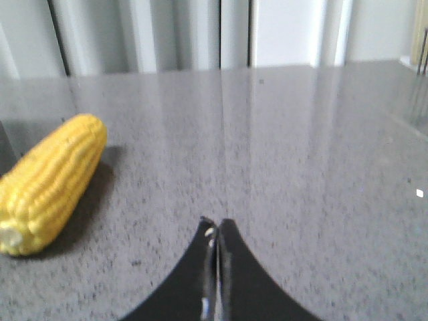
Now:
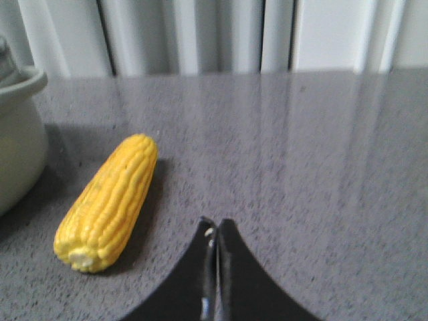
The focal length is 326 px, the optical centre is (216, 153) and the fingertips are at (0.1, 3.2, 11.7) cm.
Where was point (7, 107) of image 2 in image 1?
out of view
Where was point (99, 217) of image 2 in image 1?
[31, 186]
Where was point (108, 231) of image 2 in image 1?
[41, 201]
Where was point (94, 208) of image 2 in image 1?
[26, 178]
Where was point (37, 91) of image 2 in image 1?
out of view
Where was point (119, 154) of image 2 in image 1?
[60, 130]
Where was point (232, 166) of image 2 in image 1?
[189, 148]
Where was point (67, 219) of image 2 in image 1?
out of view
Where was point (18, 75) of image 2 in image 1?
out of view
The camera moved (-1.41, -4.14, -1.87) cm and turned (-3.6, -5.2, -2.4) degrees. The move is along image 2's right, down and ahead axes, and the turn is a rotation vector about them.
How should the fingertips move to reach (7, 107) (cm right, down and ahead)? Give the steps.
Match in image 1: out of view, so can't triangulate
Depth by eye ~ 25.4 cm
Right of the camera ~ -16.1 cm
Down from the camera ~ -3.6 cm
From the fingertips = (right, down, depth) - fingertips = (-16.1, -3.6, 25.4) - (0.1, 3.2, 11.7) = (-16.2, -6.8, 13.7) cm
Between the fingers? no
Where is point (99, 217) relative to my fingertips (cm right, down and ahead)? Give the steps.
Match in image 1: (31, 186)
Lens distortion: small
Without the rotation = (31, 186) rotated by (3.6, 5.2, 2.4) degrees = (68, 158)
Disparity in y = 158 - 217 = -59 px
Pixels from centre = 158 - 153 = 5 px
Depth = (focal length * move down - pixels from centre * move ahead) / disparity = (326 * (-4.14) - 5 * (-1.87)) / (-59) = (-1349.64 - (-9.35)) / (-59) = -1340.29 / (-59) = 22.7 cm
Right of the camera ~ -8.0 cm
Down from the camera ~ 4.4 cm
From the fingertips = (right, down, depth) - fingertips = (-8.0, 4.4, 22.7) - (0.1, 3.2, 11.7) = (-8.1, 1.2, 11.0) cm
Between the fingers? no
